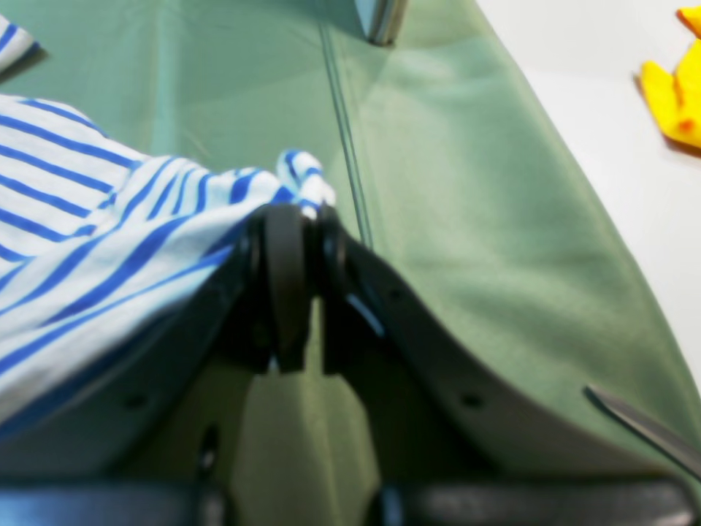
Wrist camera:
What's the depth to the point at (x=156, y=64) in inches?
Answer:
around 12 inches
What's the depth to the point at (x=20, y=125) in inches?
Answer:
around 9 inches
What's the depth to the point at (x=173, y=330) in inches?
Answer:
around 3 inches
What's the depth to the point at (x=404, y=144) in inches?
Answer:
around 12 inches
